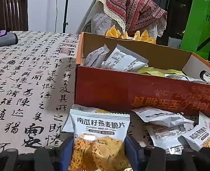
How far does the green paper shopping bag at (x=205, y=30) lie from the point of view of this shot? No need to be exact. Answer in a sentence.
Answer:
It's roughly 58 cm from the lens.
How far does the dark wooden slatted chair at (x=11, y=8) lie from the point of view of this shot? No need to be exact. Answer in a sentence.
Answer:
It's roughly 85 cm from the lens.
How far does the spot at pixel (x=54, y=158) lie from the point of view of this shot? No need to be exact. Answer in a sentence.
Answer:
It's roughly 10 cm from the lens.
How far does the spot at pixel (x=70, y=65) lie from the point of view of this shot? No need to be exact. Answer in a sentence.
Answer:
It's roughly 41 cm from the lens.
How far does the spot at pixel (x=97, y=15) lie from the point of view of this shot? No need to be exact. Answer in a sentence.
Answer:
It's roughly 116 cm from the lens.
How far does the spot at pixel (x=108, y=102) lie from the point of view of this shot? No need to be exact. Answer in a sentence.
Answer:
It's roughly 26 cm from the lens.
